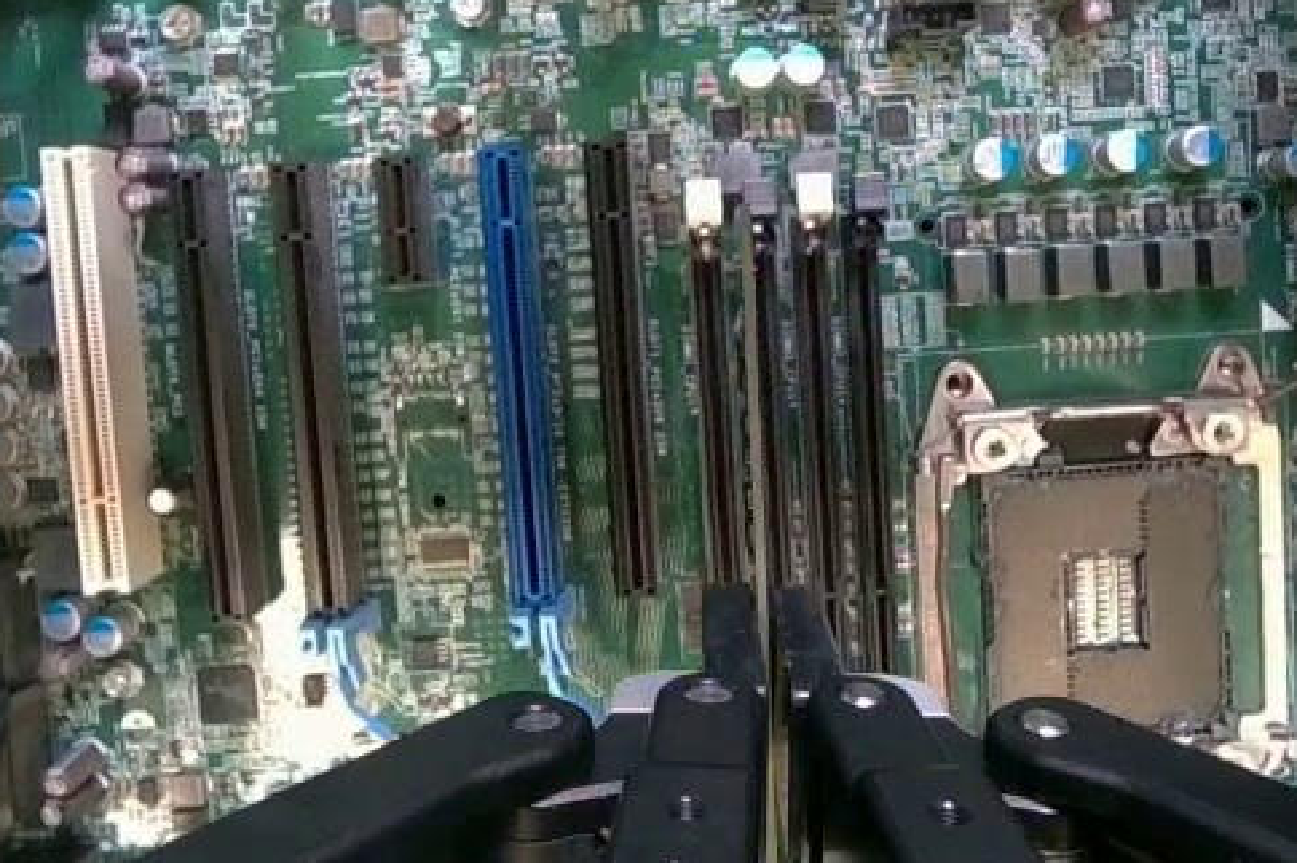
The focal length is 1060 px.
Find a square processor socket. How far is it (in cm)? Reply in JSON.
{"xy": [1105, 558], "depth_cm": 21.8}
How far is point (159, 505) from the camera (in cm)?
20.5
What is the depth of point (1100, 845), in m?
0.10
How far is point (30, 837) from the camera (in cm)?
22.0
